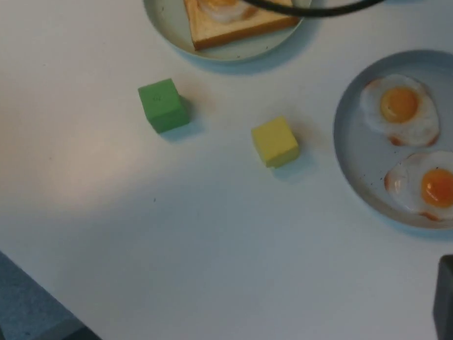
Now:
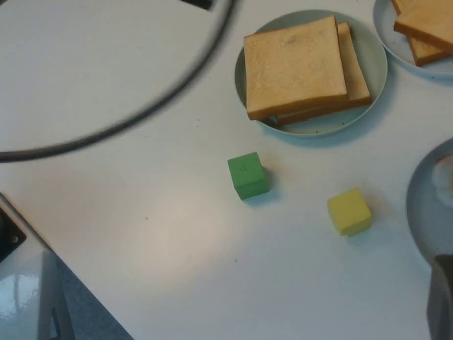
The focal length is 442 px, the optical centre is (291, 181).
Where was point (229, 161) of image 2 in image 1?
[140, 90]
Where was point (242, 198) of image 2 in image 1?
[158, 132]
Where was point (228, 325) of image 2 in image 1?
[151, 266]
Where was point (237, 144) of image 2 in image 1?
[150, 71]
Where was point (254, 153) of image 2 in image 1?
[169, 80]
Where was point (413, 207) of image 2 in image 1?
[340, 134]
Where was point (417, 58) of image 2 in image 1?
out of view
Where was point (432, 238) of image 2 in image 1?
[359, 164]
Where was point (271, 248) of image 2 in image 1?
[193, 184]
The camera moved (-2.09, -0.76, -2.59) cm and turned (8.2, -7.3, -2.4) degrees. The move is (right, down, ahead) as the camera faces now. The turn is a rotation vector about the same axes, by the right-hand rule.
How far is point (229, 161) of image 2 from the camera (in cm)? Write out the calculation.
Same point in image 1: (140, 90)
Lens distortion: small
Corrected for the turn = (140, 90) rotated by (-8.2, 7.3, 2.4) degrees = (205, 152)
Shift in x = 205 - 229 = -24 px
Pixels from centre = 205 - 291 = -86 px
Depth = (focal length · move right - pixels from centre · move ahead) / shift = (442 · (-2.09) - (-86) · (-2.59)) / (-24) = (-923.78 - 222.74) / (-24) = -1146.52 / (-24) = 47.8 cm
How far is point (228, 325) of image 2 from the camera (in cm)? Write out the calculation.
Same point in image 1: (151, 266)
Lens distortion: small
Corrected for the turn = (151, 266) rotated by (-8.2, 7.3, 2.4) degrees = (202, 325)
Shift in x = 202 - 228 = -26 px
Pixels from centre = 202 - 291 = -89 px
Depth = (focal length · move right - pixels from centre · move ahead) / shift = (442 · (-2.09) - (-89) · (-2.59)) / (-26) = (-923.78 - 230.51) / (-26) = -1154.29 / (-26) = 44.4 cm
